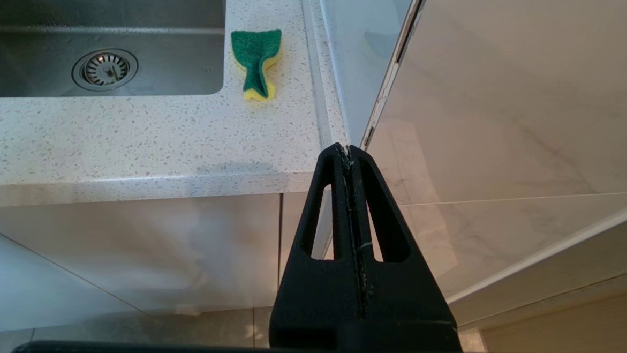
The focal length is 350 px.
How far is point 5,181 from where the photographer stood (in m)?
0.292

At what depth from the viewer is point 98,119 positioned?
1.085 ft

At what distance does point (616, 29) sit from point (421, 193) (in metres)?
0.181

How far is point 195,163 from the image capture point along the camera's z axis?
317 mm

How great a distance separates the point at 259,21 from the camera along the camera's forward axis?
429mm

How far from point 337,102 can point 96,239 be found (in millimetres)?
342

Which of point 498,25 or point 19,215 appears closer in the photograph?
point 498,25

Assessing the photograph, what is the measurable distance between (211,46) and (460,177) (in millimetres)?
576

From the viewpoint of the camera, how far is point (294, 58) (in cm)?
40.0

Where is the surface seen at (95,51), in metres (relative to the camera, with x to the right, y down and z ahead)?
(-0.417, -0.239, 0.652)

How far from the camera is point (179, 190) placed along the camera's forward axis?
0.320 m

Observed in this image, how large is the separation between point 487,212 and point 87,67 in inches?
27.53

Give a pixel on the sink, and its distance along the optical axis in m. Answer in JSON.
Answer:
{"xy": [97, 30], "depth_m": 0.673}

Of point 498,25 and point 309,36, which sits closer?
point 498,25

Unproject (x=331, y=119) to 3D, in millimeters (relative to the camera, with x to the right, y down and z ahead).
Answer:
(16, -50, 308)

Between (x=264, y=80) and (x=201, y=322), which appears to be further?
(x=201, y=322)

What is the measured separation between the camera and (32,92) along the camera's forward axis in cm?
59.3

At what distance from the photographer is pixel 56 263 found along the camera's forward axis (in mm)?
481
